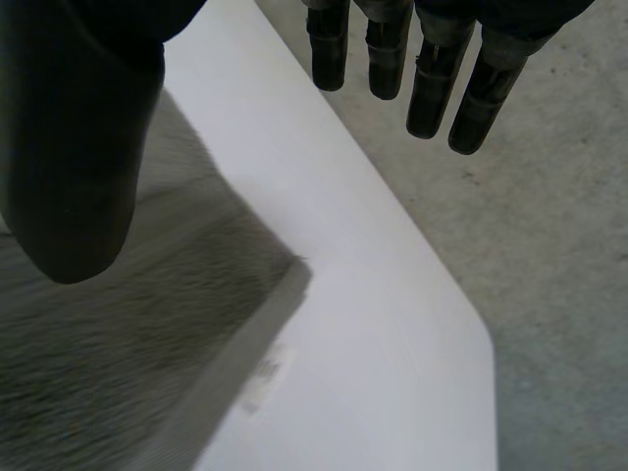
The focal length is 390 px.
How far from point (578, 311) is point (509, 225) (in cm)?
16.3

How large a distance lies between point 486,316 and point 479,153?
0.865 feet

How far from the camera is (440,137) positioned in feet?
1.86

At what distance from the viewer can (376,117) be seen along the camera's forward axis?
59.3 centimetres

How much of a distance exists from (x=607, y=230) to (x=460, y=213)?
18.9 centimetres

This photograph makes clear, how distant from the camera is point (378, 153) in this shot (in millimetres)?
609

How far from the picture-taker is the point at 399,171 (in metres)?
0.60

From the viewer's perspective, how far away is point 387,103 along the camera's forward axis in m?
0.58

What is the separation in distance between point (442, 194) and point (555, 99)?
0.621 ft

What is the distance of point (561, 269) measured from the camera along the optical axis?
556 mm

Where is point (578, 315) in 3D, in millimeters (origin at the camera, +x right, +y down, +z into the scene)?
(396, 123, 566)

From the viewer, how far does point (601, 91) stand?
47.5 centimetres

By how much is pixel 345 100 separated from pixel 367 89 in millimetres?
37

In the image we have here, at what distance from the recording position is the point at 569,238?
1.770 feet

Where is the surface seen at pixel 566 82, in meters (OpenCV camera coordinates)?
(0.325, -0.190, 0.486)

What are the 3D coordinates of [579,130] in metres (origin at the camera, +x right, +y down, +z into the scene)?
(0.349, -0.133, 0.496)

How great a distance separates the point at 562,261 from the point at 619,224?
0.08m

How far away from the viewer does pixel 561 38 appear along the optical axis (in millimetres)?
474
